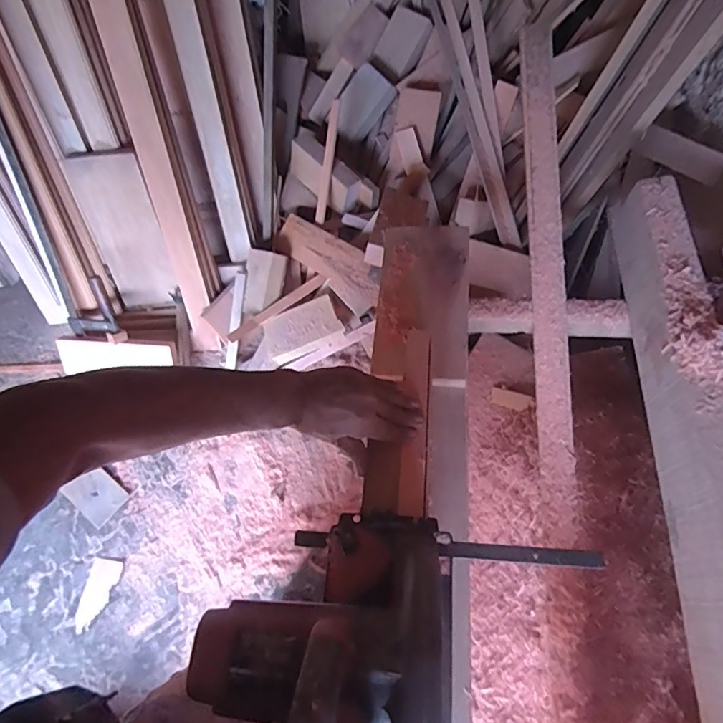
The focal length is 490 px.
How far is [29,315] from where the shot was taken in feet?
5.313

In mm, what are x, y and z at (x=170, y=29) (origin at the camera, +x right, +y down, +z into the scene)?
(-487, -846, 1249)

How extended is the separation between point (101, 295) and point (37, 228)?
0.696ft

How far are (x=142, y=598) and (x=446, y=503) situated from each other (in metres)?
0.959

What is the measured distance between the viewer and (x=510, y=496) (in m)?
1.115

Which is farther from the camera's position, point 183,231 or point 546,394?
point 183,231

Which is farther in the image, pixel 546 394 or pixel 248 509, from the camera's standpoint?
pixel 248 509

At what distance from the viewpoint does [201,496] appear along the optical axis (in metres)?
1.319

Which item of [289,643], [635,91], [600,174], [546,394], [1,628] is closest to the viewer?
[289,643]

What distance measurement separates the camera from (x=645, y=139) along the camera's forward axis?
3.292 feet

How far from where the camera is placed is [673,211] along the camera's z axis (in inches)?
30.98

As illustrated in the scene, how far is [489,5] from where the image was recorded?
4.457ft

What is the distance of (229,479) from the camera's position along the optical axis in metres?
1.331

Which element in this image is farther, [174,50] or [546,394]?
[174,50]

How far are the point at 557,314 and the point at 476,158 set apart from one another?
2.097ft

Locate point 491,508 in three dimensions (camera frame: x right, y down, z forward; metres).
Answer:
(0.307, 0.346, 1.145)

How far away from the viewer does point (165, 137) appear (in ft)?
4.277

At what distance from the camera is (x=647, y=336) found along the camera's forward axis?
78.0 cm

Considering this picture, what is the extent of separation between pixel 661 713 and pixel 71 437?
1038 millimetres

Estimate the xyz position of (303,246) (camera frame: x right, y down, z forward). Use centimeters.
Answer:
(-16.4, -32.6, 138.2)

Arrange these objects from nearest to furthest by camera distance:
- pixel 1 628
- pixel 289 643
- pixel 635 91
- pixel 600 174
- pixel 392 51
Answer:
pixel 289 643 < pixel 635 91 < pixel 600 174 < pixel 1 628 < pixel 392 51

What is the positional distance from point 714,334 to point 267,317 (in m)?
1.029
